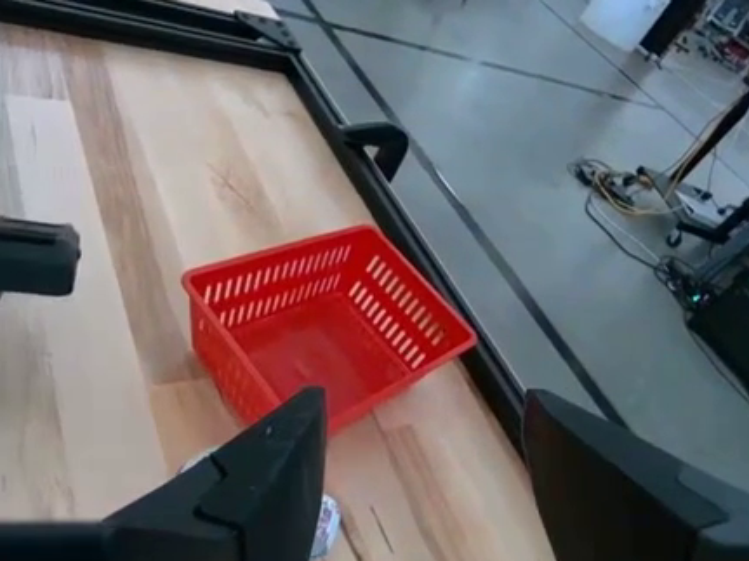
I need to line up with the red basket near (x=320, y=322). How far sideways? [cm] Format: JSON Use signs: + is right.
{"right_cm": -4.7}
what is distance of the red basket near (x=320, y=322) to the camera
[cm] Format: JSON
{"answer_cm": 39.3}
